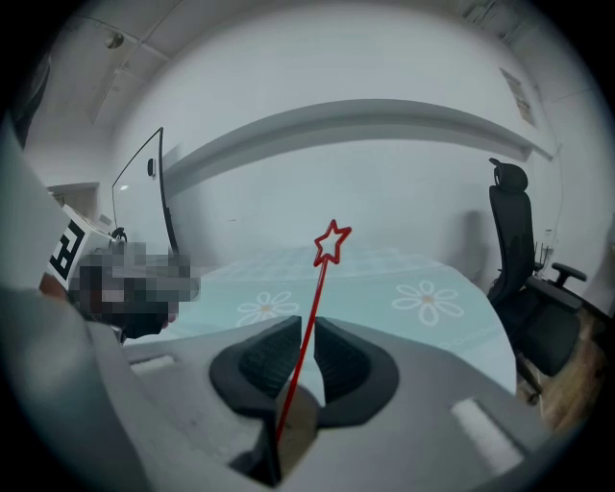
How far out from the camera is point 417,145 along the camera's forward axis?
63.9cm

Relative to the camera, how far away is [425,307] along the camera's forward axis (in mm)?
240

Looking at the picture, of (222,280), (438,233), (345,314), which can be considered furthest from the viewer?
(438,233)

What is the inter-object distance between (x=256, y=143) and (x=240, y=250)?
728 mm

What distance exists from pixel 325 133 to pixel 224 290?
929mm

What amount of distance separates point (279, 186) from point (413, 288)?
825 mm

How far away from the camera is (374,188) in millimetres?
752

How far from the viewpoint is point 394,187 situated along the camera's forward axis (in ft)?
2.396

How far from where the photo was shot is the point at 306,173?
79.0 centimetres

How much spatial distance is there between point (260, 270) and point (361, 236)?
591mm

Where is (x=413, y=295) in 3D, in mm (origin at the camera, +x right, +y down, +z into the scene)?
(249, 121, 287)

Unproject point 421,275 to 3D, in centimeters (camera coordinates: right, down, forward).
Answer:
(33.1, 9.0, 35.6)

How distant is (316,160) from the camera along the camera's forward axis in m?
0.763

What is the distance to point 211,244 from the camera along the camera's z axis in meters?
1.023

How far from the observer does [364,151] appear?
707 mm

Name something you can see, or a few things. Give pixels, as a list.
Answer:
- stick (318,287)

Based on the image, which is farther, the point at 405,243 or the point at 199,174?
the point at 199,174

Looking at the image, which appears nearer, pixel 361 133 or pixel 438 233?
pixel 361 133
